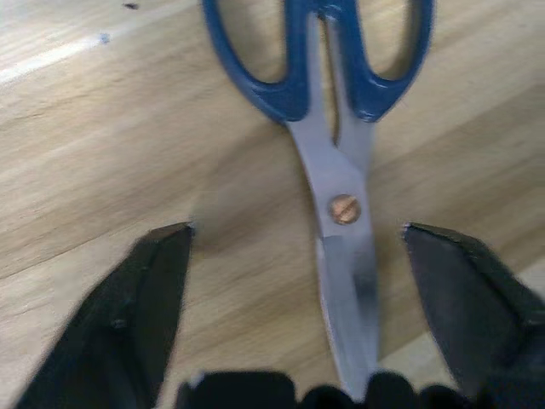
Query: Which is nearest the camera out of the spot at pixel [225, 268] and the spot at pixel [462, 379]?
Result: the spot at pixel [462, 379]
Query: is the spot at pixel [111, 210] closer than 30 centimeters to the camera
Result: yes
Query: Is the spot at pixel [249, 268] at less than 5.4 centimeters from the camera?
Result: no
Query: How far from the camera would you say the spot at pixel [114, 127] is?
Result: about 10.4 centimeters
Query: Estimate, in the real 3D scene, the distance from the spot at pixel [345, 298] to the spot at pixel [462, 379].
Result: about 4.0 centimeters
